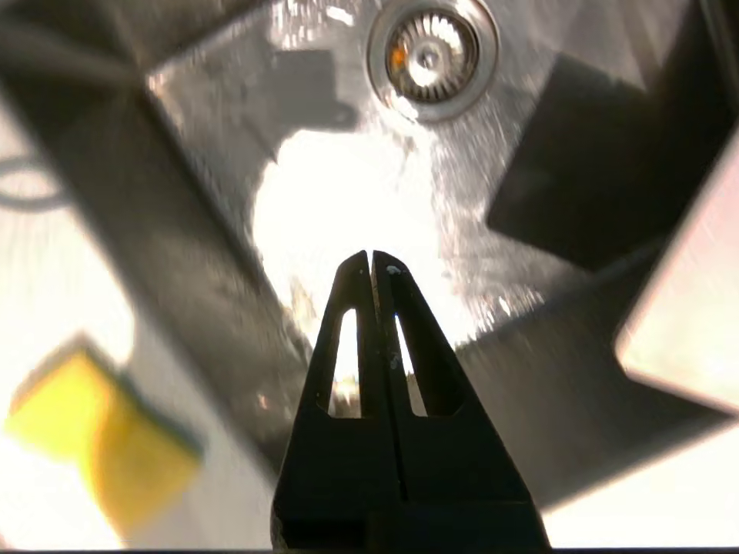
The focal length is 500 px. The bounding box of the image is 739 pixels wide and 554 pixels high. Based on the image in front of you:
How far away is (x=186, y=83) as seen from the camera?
1.392 feet

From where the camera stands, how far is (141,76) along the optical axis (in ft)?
1.35

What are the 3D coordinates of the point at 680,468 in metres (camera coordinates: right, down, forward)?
(0.199, 0.123, 0.331)

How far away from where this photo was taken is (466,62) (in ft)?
1.48

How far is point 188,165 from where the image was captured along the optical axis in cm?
44.3

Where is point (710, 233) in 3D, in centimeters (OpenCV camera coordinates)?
(18.4, -2.3, 28.3)

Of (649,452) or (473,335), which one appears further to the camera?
(473,335)

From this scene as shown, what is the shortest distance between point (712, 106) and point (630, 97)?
0.08 m

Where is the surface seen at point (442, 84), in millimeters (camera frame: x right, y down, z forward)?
(65, -172, 454)

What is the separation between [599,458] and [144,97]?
451 millimetres

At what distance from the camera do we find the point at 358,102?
446 mm

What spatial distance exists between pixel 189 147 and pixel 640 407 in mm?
421

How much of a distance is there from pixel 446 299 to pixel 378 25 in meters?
0.26

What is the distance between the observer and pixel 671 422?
0.35 meters

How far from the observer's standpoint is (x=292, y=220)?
469mm

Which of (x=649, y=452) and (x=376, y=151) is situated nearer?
(x=649, y=452)

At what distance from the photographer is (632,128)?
484mm

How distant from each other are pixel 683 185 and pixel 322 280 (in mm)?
355

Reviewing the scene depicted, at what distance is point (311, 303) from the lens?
1.619 feet

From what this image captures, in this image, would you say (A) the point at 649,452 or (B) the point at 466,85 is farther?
(B) the point at 466,85

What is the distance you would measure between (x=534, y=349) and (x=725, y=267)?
23.8 centimetres
